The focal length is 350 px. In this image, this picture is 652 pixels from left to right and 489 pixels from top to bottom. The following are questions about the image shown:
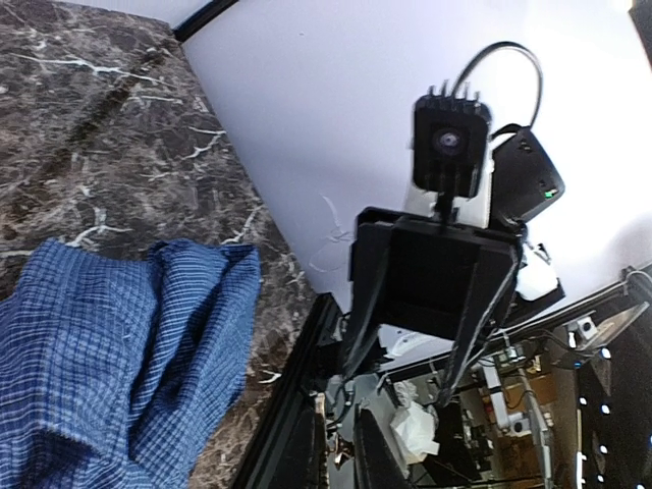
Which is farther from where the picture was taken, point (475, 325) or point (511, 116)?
point (511, 116)

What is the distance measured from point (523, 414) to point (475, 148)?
33.66 inches

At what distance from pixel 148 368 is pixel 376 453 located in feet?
0.794

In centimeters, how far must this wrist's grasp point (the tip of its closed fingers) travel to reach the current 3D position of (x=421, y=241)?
11.5

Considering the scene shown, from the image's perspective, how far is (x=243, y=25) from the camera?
2.130ft

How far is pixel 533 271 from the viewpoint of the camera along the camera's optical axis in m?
0.377

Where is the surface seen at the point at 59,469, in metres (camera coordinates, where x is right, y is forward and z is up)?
(-0.151, 0.131, -0.131)

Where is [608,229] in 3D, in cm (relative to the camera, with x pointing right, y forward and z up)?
(66.2, 62.0, 2.7)

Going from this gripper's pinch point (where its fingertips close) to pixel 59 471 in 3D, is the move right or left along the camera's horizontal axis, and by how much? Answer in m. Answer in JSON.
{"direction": "left", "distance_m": 0.152}

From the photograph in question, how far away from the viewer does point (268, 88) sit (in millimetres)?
684

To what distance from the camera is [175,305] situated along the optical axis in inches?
11.65

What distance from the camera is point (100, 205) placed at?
34.9cm

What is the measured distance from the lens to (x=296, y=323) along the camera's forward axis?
0.643m

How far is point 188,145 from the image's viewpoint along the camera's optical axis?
54.9 cm

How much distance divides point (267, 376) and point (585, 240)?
0.730m

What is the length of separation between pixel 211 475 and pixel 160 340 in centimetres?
20.3

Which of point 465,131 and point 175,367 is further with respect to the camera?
point 175,367

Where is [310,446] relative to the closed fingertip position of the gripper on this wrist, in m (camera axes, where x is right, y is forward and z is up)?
(-0.005, -0.019, 0.005)

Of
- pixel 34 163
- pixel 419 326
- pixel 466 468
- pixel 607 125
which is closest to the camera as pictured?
pixel 419 326

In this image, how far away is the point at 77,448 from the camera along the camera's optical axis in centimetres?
14.1

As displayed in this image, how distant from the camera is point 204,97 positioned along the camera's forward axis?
64.6cm

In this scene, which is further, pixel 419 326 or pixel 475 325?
pixel 419 326

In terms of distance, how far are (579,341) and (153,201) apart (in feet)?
3.215

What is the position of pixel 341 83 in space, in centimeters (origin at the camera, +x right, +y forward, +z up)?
(3.9, 65.4, 31.7)

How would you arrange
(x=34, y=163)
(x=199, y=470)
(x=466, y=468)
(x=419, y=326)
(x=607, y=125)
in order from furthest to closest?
(x=466, y=468) > (x=607, y=125) > (x=199, y=470) > (x=34, y=163) > (x=419, y=326)

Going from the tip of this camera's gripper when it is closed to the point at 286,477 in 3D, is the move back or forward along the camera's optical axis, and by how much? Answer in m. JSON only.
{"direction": "back", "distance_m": 0.031}

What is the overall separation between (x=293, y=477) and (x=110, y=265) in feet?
0.956
